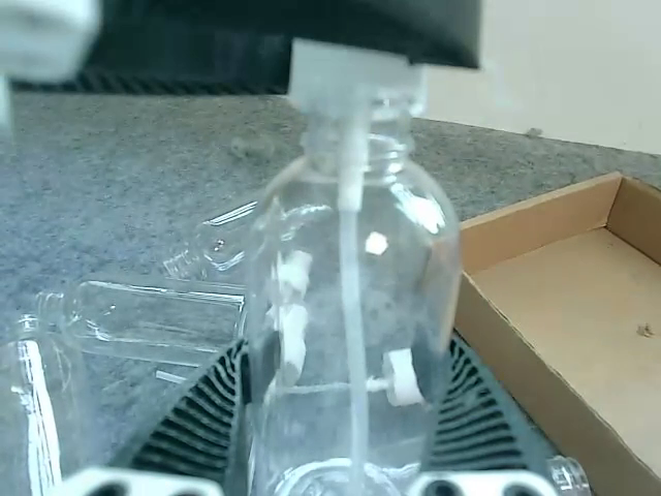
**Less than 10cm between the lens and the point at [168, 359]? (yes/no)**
no

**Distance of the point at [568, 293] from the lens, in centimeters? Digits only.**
27.9

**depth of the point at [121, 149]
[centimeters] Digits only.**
40.6

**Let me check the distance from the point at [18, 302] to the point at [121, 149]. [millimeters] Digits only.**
179

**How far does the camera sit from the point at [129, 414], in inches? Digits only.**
8.6

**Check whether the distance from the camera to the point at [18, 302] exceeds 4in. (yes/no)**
yes

